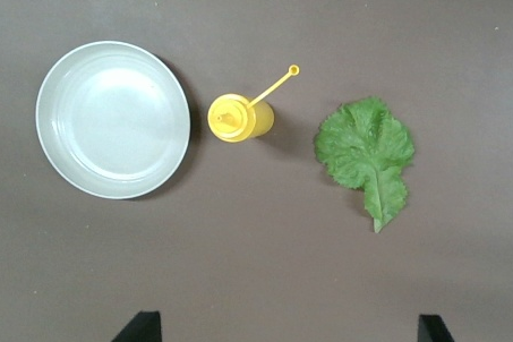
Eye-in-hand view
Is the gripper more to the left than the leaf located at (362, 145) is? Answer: Yes.
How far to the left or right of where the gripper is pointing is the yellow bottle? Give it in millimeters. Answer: 68 to the left
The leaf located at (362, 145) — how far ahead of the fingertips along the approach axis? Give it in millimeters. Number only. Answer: 392
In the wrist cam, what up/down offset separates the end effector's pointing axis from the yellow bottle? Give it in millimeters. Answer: 74 up
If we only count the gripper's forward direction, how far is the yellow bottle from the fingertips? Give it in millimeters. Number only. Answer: 266
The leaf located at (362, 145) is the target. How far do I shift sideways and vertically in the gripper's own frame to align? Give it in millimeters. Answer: 65 to the right, 39 up
